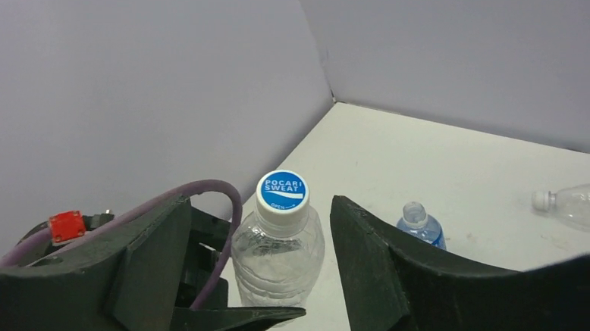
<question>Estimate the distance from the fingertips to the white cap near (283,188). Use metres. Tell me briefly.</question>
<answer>Looks like 0.03 m.</answer>
